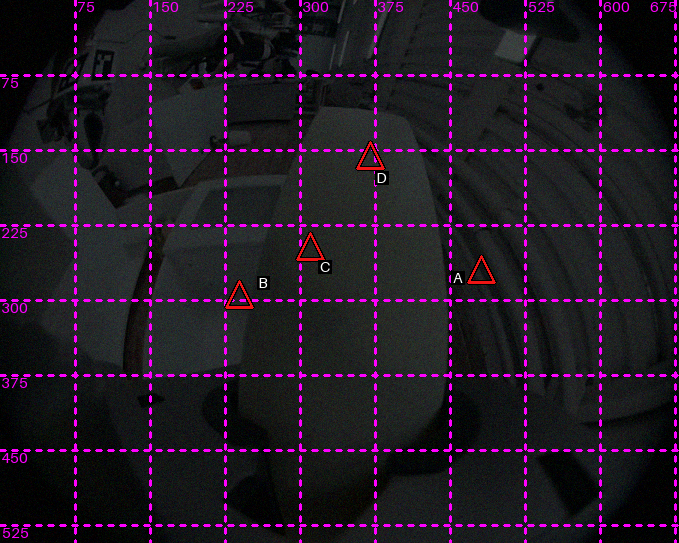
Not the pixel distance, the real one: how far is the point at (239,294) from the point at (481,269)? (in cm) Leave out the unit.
117.0
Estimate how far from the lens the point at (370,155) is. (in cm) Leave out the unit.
6.4
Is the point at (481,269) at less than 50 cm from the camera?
no
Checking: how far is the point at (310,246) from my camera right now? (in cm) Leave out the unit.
5.3
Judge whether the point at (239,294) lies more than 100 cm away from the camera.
no
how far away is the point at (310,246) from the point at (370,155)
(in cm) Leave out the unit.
5.3
